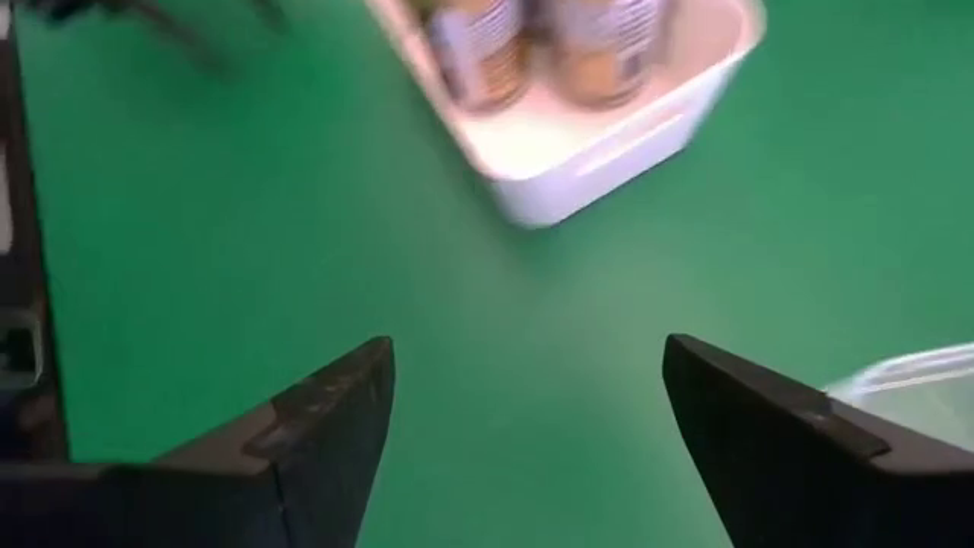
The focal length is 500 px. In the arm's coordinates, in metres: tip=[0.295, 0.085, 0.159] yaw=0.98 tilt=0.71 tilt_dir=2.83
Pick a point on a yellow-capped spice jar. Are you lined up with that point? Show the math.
Yellow-capped spice jar: at (606, 29)
Going straight down, the gripper lands at: (576, 399)
Error right in the image ≈ 0.028 m
Error up in the image ≈ 0.170 m
Image right, in the arm's axes = (cos(yaw), sin(yaw)) = (cos(0.98), sin(0.98)) = (0.557, 0.830)
Image up, in the arm's axes = (-sin(yaw), cos(yaw)) = (-0.830, 0.557)
Move = error right × image right + error up × image up = 0.028 × (0.557, 0.830) + 0.170 × (-0.830, 0.557) = (-0.126, 0.118) m
New position = tip + move = (0.295, 0.085) + (-0.126, 0.118) = (0.169, 0.203) m
Length of the move = √((-0.126)² + 0.118²) = 0.173 m
Lined up (within 0.02 m)? 0.173 ≥ 0.02, so no
